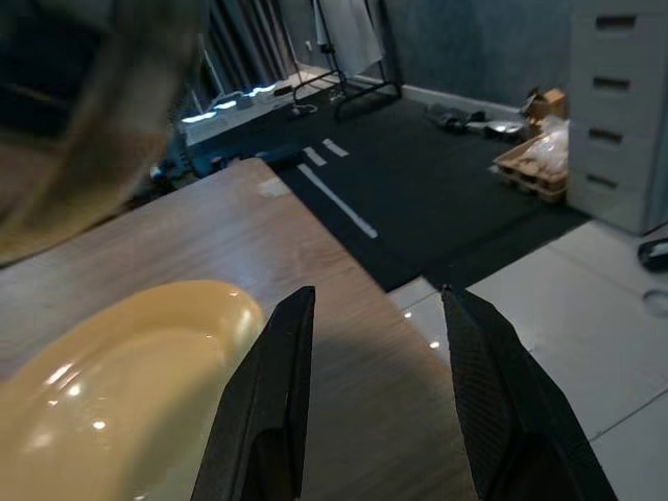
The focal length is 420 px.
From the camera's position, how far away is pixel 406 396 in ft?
0.66

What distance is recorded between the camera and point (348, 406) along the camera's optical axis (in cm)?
20.6

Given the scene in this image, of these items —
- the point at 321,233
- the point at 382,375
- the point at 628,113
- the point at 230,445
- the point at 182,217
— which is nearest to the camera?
the point at 230,445

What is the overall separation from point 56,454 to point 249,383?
0.23 metres

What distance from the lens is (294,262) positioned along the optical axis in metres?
0.33

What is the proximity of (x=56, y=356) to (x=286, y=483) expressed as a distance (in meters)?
0.28

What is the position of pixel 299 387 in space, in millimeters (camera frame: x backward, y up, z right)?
(-73, -25, -6)

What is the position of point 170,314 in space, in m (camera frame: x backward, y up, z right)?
(-0.296, -0.048, -0.115)

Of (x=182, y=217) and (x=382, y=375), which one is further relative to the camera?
(x=182, y=217)

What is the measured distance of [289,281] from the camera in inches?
12.15

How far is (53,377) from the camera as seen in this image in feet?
0.91

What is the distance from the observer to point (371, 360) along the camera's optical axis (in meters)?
0.23

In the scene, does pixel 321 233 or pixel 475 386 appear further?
pixel 321 233

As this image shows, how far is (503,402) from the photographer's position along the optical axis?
7.0 centimetres

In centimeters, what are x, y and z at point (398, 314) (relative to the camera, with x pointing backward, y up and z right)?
(-24.8, -4.0, 3.7)

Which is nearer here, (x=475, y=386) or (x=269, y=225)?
(x=475, y=386)

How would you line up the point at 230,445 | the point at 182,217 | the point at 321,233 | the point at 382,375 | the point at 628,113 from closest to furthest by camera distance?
the point at 230,445, the point at 382,375, the point at 321,233, the point at 182,217, the point at 628,113

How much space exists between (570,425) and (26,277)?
1.814 ft

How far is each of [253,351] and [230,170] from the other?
1.659ft

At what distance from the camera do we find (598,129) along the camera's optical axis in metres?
1.09

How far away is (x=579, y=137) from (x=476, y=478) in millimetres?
1290

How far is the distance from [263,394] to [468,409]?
0.136 ft

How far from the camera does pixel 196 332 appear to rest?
28.2cm
